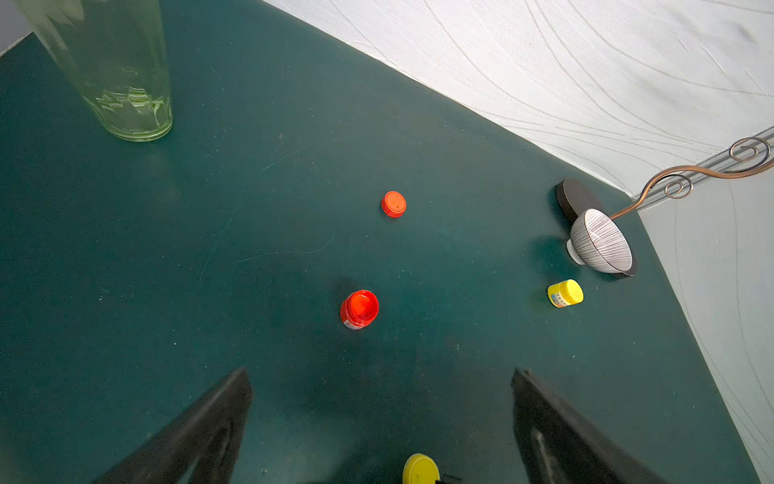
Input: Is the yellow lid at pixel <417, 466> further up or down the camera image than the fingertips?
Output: In the camera image, the yellow lid at pixel <417, 466> appears further down.
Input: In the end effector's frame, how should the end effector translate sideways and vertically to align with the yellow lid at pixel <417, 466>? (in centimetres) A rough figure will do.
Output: You'd move 3 centimetres to the right and 19 centimetres down.
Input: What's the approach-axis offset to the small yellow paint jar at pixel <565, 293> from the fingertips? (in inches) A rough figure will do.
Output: 10 inches.
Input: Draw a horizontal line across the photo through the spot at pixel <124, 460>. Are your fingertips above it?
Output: Yes.
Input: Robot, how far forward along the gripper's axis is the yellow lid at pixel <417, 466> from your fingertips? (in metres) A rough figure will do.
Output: Close to 0.06 metres.
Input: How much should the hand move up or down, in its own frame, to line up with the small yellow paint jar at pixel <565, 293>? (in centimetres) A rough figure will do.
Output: You'd move 17 centimetres down.
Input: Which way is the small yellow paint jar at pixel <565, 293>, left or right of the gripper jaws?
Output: Right, I think.
